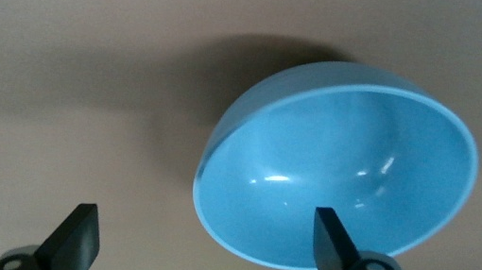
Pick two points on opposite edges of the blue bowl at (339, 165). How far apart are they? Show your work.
Actual size ≈ 12.7 cm
Edges: (193, 191), (472, 136)
Size in pixels = √((472 - 193)² + (191 - 136)²) = 284 px
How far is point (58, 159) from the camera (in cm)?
24.5
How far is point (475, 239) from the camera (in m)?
0.293
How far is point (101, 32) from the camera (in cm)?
19.2
